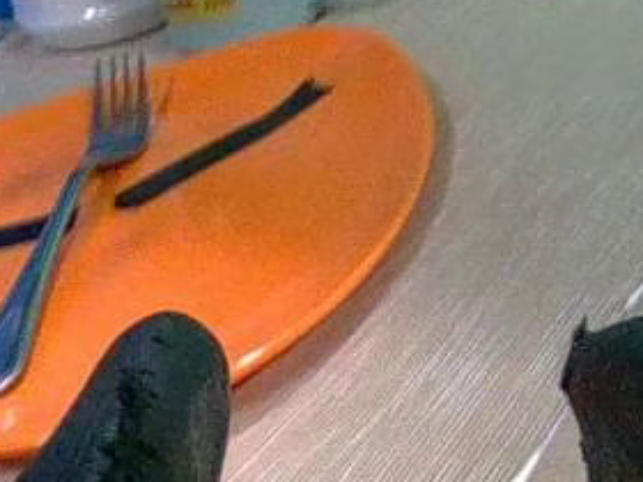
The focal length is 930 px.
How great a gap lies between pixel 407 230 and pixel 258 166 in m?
0.070

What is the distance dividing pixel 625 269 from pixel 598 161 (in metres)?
0.058

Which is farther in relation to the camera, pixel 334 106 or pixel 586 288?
pixel 334 106

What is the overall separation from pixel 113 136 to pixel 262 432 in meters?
0.180

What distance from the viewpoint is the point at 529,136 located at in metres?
0.316

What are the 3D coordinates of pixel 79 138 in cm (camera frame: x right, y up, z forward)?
(-9.8, 4.1, 38.0)

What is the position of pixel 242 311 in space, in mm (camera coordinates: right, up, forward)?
(-22, -20, 259)

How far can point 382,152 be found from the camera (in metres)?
0.307

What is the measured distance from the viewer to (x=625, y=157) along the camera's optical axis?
0.293m

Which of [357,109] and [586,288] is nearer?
[586,288]

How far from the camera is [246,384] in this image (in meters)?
0.242

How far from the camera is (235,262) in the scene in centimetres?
28.1

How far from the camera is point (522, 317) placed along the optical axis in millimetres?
239

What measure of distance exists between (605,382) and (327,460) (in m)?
0.133

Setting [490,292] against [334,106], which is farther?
[334,106]

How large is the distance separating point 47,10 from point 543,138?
0.296 m

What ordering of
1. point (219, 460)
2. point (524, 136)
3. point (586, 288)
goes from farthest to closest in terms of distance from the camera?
point (524, 136) > point (586, 288) > point (219, 460)

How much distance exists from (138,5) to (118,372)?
42.9 cm

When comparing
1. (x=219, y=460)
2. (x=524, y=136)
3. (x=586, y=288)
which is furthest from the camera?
(x=524, y=136)

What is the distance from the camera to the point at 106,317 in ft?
0.892

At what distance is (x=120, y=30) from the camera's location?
49.1 cm

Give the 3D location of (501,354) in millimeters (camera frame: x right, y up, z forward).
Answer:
(45, -28, 230)

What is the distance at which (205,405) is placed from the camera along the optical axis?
9.3cm
